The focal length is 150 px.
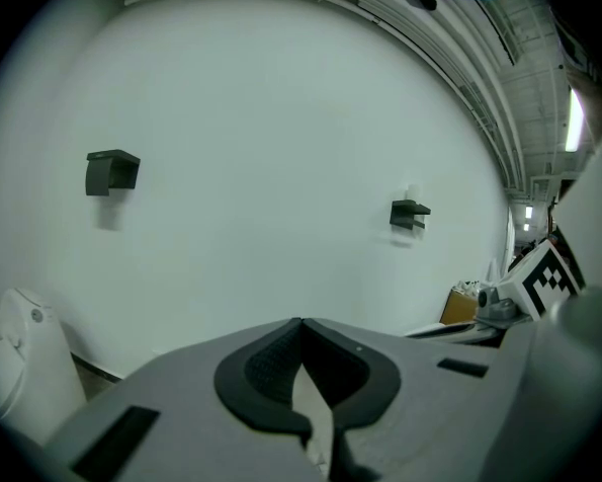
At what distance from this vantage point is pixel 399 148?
0.59 meters

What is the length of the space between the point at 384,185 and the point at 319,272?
0.46m

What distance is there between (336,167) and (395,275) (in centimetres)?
56.2

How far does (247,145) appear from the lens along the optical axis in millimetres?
424

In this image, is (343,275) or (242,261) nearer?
(242,261)

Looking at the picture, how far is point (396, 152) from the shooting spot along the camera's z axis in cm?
58.6

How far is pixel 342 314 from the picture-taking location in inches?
23.38

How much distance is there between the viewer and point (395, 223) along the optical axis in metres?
0.61

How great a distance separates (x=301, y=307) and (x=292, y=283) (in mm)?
106

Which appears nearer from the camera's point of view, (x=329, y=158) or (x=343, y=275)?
(x=329, y=158)

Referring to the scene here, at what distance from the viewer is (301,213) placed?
498mm

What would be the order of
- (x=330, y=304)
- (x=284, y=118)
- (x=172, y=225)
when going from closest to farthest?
(x=172, y=225) < (x=284, y=118) < (x=330, y=304)

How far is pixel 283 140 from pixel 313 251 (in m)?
0.39

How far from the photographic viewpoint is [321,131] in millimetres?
481

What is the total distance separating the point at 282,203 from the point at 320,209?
0.13 meters

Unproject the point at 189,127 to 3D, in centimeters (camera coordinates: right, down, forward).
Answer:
(-36.0, -37.2, 36.2)

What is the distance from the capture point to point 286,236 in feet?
1.62

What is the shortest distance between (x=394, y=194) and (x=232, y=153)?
2.157ft

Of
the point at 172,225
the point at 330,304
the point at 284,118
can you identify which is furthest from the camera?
the point at 330,304

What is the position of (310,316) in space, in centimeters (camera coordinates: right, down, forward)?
(3.5, 29.2, 55.1)

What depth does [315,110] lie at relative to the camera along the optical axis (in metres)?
0.47

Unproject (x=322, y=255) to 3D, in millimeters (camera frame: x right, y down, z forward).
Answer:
(76, 52, 537)

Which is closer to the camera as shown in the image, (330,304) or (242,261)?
(242,261)
